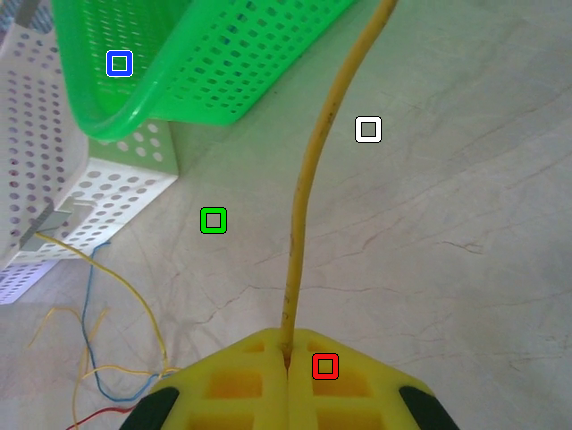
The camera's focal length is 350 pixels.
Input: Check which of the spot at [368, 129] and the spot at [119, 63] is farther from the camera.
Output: The spot at [119, 63].
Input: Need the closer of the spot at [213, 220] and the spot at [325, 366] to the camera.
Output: The spot at [325, 366].
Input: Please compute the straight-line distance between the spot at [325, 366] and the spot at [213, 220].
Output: 0.216 m.
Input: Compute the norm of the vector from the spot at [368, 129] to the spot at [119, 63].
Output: 0.191 m.
